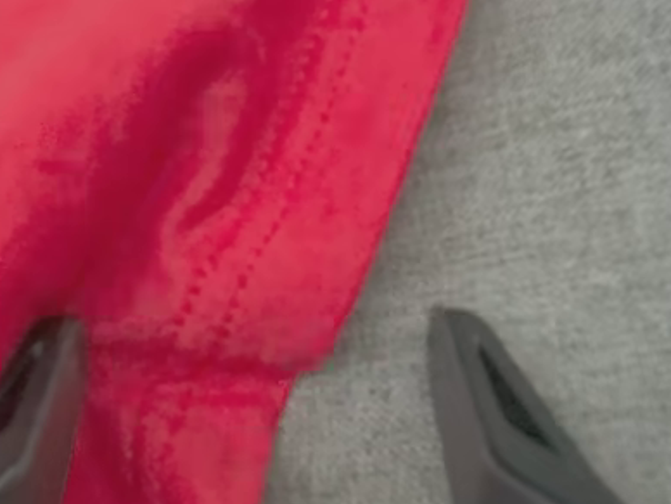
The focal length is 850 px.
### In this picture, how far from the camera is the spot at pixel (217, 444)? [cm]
about 10.3 centimeters

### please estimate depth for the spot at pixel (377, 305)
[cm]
about 11.2 centimeters

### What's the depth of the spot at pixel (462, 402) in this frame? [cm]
about 9.4 centimeters

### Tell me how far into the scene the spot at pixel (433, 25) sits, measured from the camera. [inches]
about 4.4 inches

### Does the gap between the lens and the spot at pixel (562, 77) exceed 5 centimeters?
yes

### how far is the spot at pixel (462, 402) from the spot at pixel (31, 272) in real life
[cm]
about 4.9 centimeters

